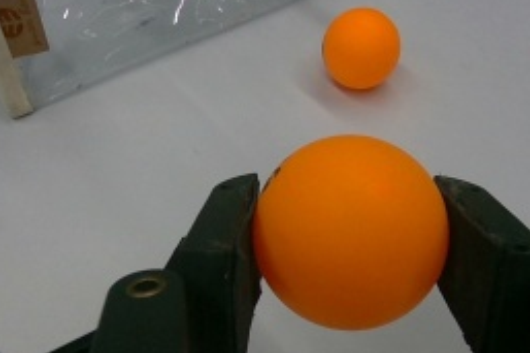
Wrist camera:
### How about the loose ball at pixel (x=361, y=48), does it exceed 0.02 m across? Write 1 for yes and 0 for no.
1

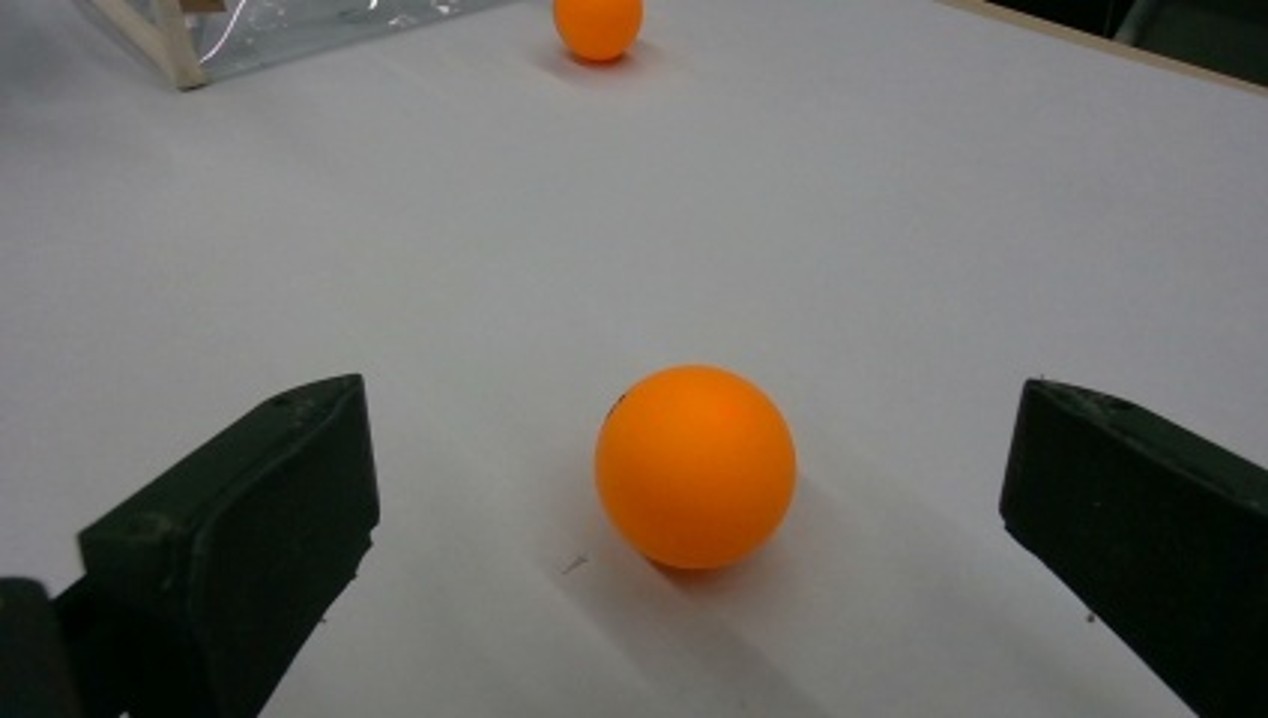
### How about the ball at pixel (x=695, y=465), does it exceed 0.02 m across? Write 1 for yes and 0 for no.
1

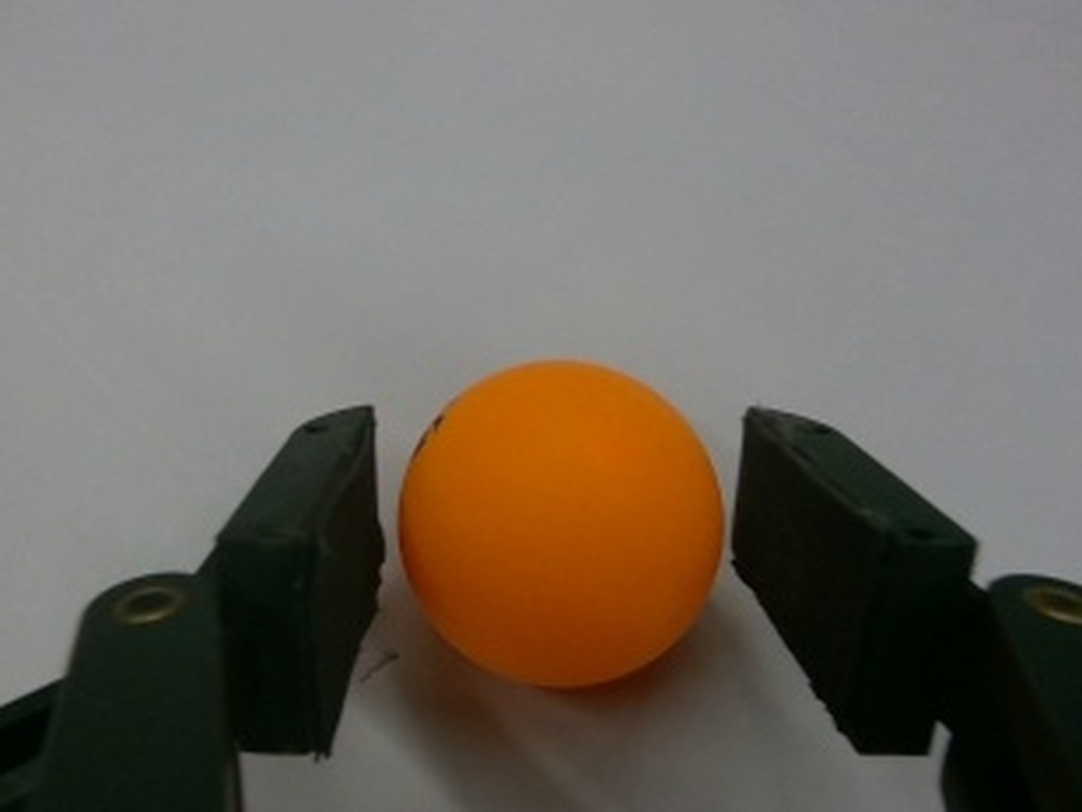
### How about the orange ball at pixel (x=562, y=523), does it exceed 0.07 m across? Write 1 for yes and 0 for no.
0

